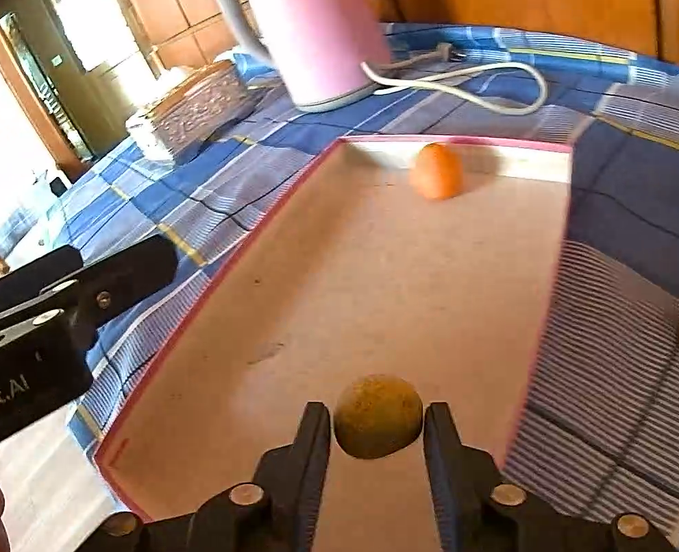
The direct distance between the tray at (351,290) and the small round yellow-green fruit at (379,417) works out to 5.9 in.
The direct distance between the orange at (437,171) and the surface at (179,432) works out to 9.2 in.
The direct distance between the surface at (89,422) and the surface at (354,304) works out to 8.6 in.
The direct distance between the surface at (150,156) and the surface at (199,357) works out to 19.1 in.
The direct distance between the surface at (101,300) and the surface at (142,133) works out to 21.8 in.
